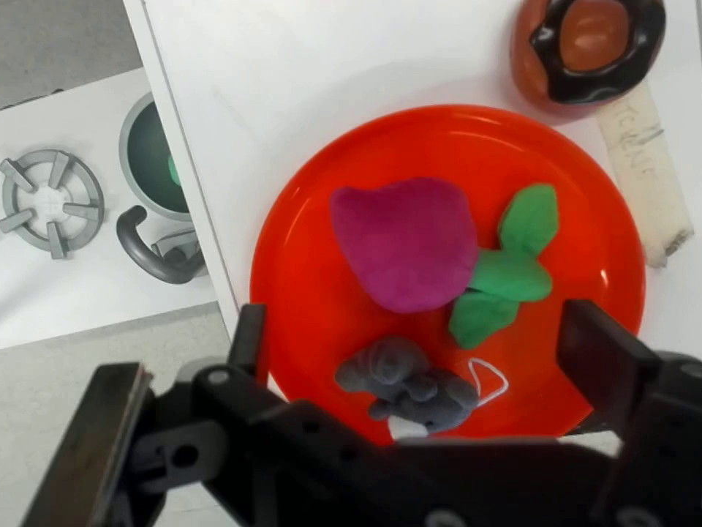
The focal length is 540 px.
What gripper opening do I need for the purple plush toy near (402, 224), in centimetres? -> approx. 5.9 cm
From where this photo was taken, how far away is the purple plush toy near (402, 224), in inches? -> approx. 8.9 in
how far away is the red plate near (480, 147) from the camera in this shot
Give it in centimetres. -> approx. 25.1 cm
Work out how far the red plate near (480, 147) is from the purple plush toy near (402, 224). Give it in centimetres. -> approx. 6.1 cm
